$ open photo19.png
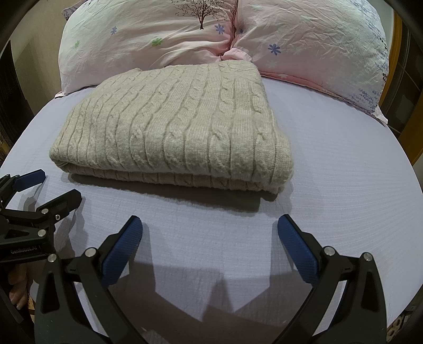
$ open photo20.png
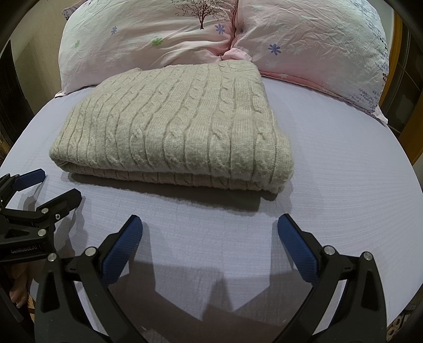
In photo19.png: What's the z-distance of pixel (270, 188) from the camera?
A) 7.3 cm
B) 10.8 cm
B)
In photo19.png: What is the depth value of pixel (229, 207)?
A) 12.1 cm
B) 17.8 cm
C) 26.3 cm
A)
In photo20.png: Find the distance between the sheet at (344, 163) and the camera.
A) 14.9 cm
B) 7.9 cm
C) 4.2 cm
A)
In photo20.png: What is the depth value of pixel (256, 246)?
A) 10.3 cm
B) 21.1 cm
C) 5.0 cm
A)
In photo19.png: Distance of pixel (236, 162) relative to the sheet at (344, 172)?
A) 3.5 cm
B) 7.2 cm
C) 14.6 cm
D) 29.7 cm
C)
